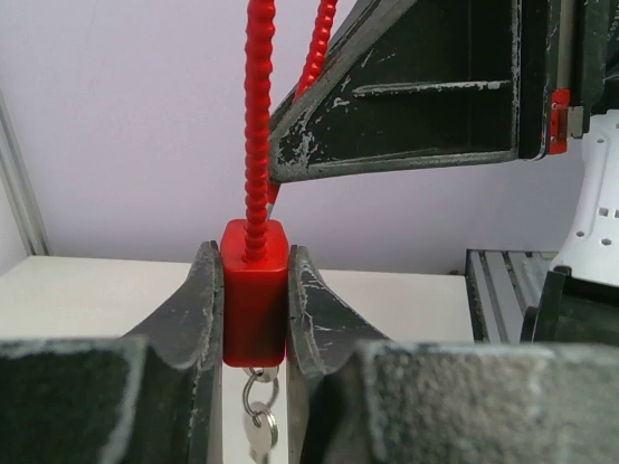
distance from camera to the red block near x=253, y=296, in inches?
4.6 inches
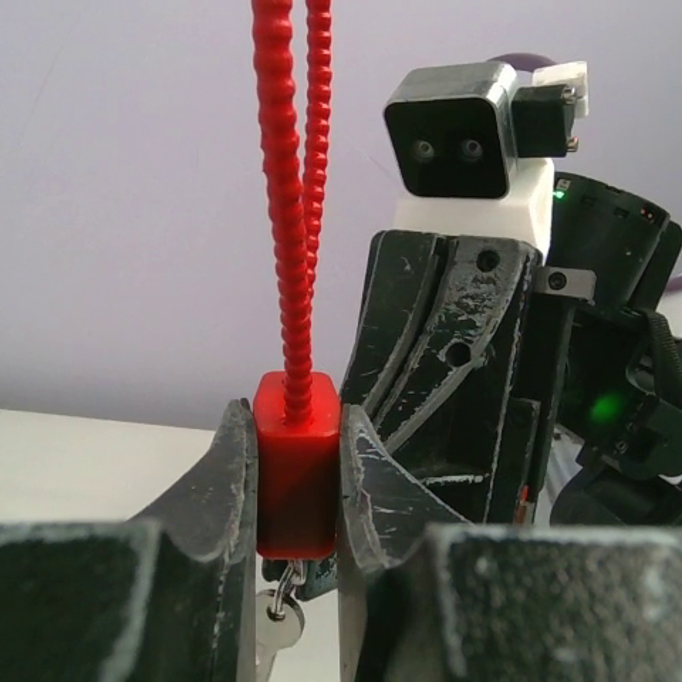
distance from camera to the lock near x=296, y=448, in inches?
4.7 inches
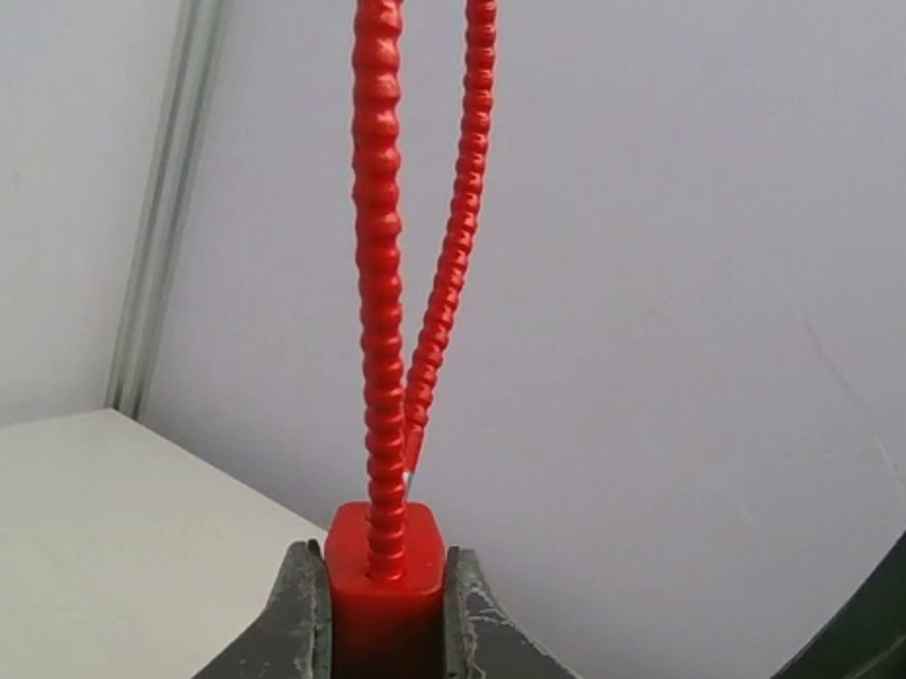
distance from camera to the lock near x=383, y=631, in inches?
4.6 inches
